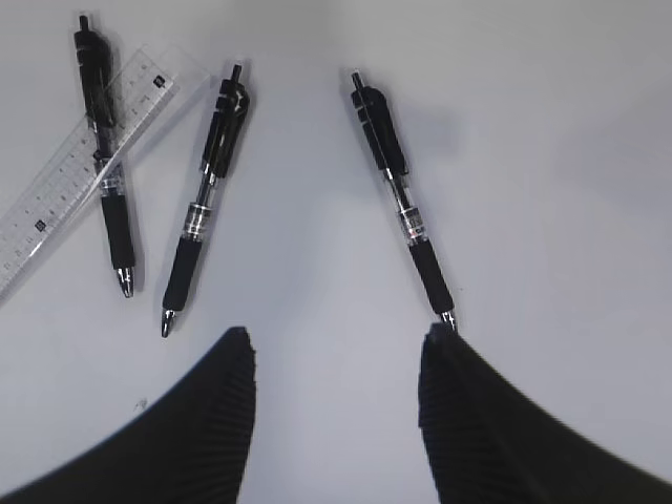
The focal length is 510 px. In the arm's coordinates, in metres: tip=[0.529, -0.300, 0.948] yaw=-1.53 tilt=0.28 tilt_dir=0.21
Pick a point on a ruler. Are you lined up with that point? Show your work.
Ruler: at (143, 88)
Going straight down, the gripper lands at: (342, 236)
Offset right in the picture ≈ -0.101 m
Offset up in the picture ≈ 0.077 m
Picture right, in the arm's axes = (cos(yaw), sin(yaw)) = (cos(-1.53), sin(-1.53)) = (0.041, -0.999)
Picture up, in the arm's axes = (-sin(yaw), cos(yaw)) = (0.999, 0.041)
Move = offset right × picture right + offset up × picture up = -0.101 × (0.041, -0.999) + 0.077 × (0.999, 0.041) = (0.073, 0.104) m
New position = tip + move = (0.529, -0.300) + (0.073, 0.104) = (0.602, -0.196) m
Distance to move = √(0.073² + 0.104²) = 0.127 m
Lined up (within 0.02 m)? 0.127 ≥ 0.02, so no
